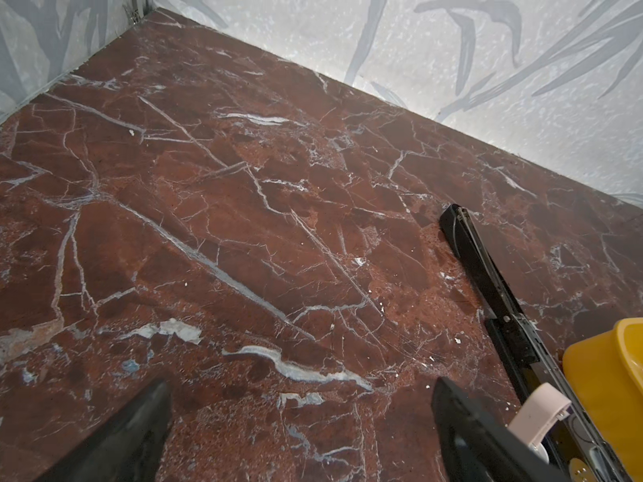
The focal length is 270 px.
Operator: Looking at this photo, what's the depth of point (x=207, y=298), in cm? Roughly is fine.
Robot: 22
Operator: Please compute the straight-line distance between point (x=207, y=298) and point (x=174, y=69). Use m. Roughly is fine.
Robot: 0.32
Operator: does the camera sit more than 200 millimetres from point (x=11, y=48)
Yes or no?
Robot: Yes
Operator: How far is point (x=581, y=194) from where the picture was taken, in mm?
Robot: 605
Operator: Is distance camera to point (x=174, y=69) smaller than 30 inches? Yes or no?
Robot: Yes
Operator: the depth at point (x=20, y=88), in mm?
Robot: 296
